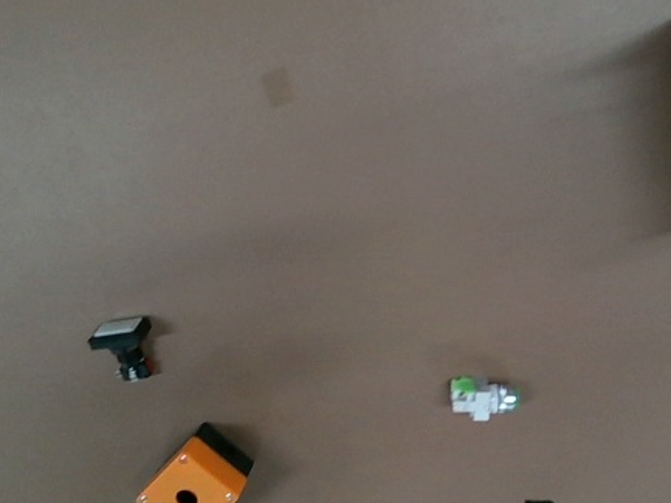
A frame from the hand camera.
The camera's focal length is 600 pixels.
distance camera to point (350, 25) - 52.7 cm.
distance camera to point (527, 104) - 52.3 cm.
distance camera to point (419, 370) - 59.3 cm.
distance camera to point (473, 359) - 58.3 cm.
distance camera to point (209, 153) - 56.9 cm.
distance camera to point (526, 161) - 53.4 cm.
